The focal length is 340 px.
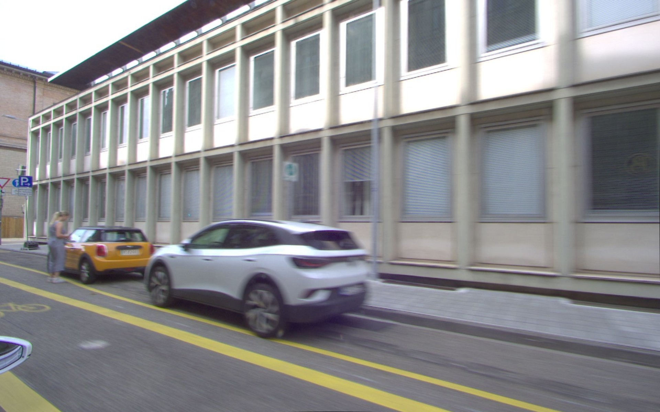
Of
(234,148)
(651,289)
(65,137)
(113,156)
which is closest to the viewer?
(651,289)

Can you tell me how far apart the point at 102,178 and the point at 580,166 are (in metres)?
21.3

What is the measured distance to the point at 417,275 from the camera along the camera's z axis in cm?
836

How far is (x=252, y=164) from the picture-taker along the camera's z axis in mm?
12259

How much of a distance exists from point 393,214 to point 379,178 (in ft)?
3.44

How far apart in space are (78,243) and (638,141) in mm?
15283

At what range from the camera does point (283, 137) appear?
11.0 meters

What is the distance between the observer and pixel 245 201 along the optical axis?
40.4 ft

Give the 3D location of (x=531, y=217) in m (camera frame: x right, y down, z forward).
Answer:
(4.40, 0.11, 7.37)

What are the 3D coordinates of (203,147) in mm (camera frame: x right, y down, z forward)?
(-5000, -2445, 13290)

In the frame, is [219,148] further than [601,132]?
Yes

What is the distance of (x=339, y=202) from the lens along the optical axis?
10.1 metres

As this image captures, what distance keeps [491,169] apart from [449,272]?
2.51m

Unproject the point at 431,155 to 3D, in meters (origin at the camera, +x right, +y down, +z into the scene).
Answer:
(2.61, -1.43, 8.75)

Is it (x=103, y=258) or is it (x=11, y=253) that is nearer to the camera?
(x=103, y=258)

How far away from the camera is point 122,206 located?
57.9ft

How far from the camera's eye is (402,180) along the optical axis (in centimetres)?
903

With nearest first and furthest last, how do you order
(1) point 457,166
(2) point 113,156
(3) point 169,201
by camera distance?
(1) point 457,166, (3) point 169,201, (2) point 113,156

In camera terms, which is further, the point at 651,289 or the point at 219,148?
the point at 219,148

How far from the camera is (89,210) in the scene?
18.5m

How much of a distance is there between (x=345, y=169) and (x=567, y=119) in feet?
18.1

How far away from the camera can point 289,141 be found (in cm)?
1082

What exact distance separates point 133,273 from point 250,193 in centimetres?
441
